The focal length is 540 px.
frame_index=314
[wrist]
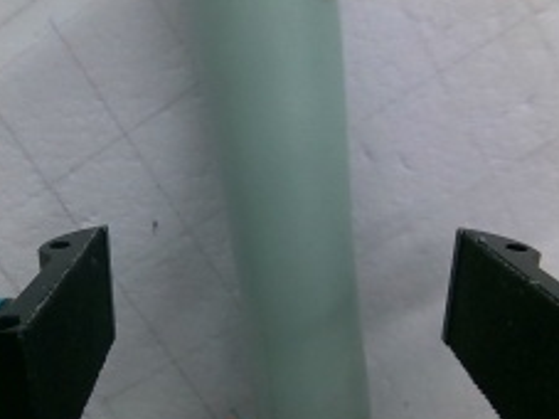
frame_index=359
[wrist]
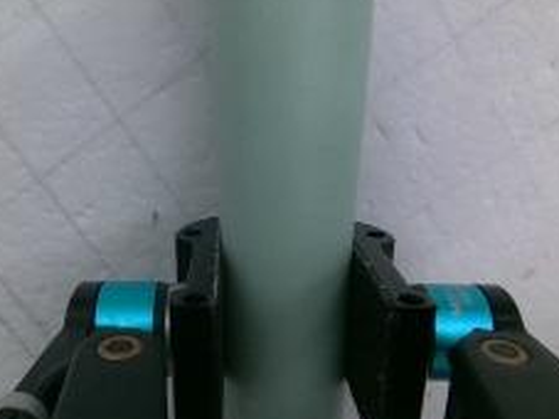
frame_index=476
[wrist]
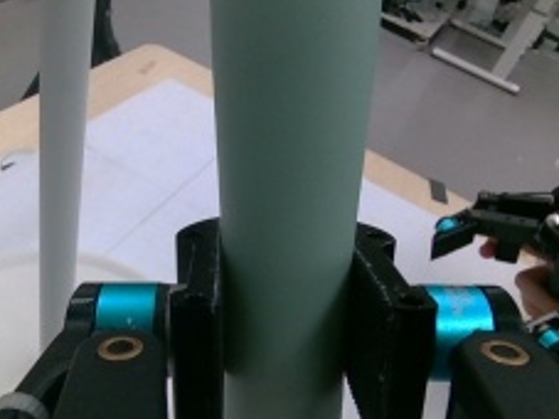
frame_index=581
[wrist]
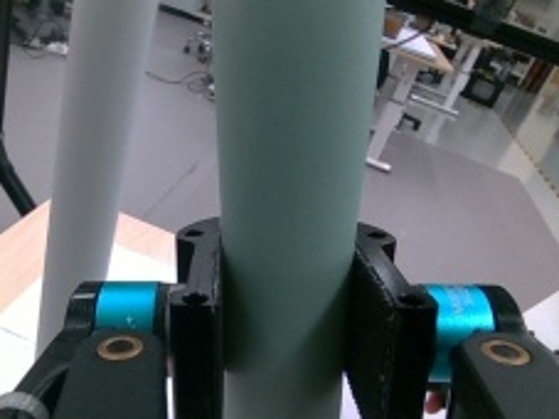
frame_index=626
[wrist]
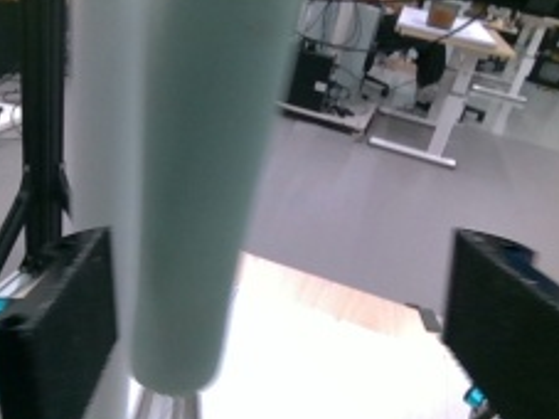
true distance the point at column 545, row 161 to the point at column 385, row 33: 131.9 centimetres
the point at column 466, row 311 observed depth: 10.1 centimetres
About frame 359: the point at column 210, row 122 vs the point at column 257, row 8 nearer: The point at column 257, row 8
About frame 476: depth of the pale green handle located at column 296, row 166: 8.0 centimetres
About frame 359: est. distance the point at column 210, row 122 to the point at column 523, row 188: 6.1 centimetres
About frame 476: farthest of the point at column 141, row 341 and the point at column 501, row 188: The point at column 501, row 188
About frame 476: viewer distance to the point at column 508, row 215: 43.7 centimetres
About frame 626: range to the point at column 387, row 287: 188.2 centimetres
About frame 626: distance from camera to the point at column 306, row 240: 204.0 centimetres
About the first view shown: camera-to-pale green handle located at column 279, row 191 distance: 9.2 centimetres
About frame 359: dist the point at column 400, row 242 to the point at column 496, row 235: 1.9 centimetres
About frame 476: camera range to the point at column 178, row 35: 230.9 centimetres
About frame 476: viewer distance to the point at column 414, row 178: 71.8 centimetres
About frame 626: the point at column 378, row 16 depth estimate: 331.3 centimetres
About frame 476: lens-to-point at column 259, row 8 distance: 7.3 centimetres
